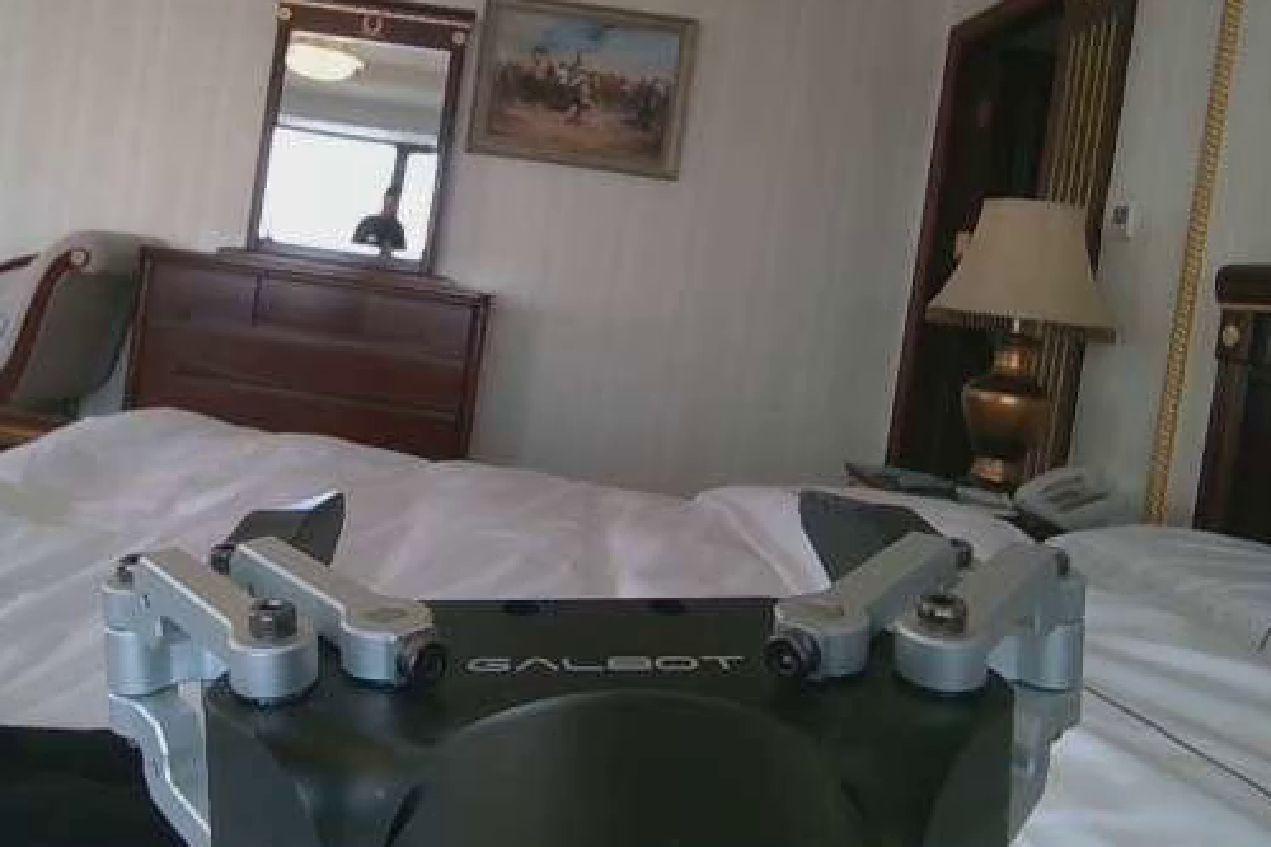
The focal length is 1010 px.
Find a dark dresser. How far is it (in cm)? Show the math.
Pixel: (275, 344)
Opposite edges: (135, 326), (478, 375)
Size in the image = √((478 − 135)² + (375 − 326)²) = 346 px
Physical size ≈ 108.8 cm
Depth = focal length × physical size ÷ size in the image = 1010 × 108.8 ÷ 346 = 317.6 cm
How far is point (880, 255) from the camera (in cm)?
360.7
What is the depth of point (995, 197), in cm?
337.3
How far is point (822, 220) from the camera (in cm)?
360.5
